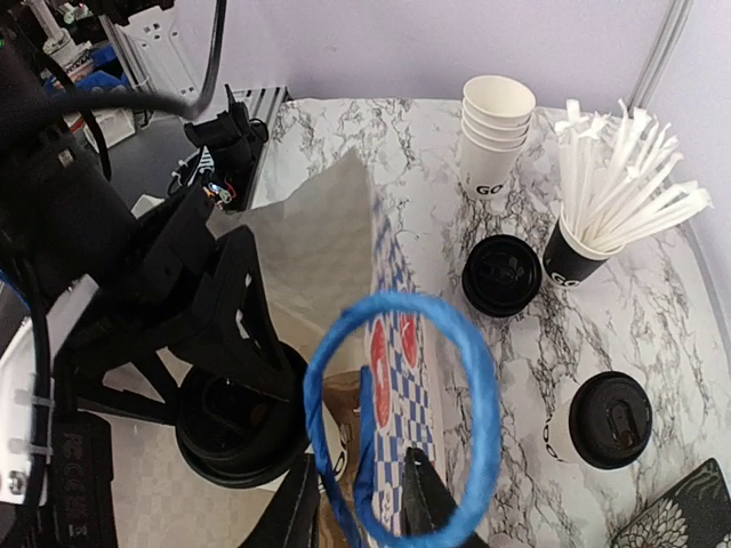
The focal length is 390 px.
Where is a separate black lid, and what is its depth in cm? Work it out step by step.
Position in the image: (503, 274)
Edge pixels: (472, 247), (528, 303)
Apparent span = sqrt((528 - 472)^2 + (303 - 247)^2) = 79 px
Real span: about 9.0 cm
Depth = focal length * real span / apparent span = 390 * 9.0 / 79 = 44.4 cm
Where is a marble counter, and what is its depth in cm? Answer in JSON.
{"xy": [377, 147], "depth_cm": 60.4}
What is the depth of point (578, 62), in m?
0.594
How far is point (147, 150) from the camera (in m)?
0.652
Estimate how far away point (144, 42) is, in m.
0.304
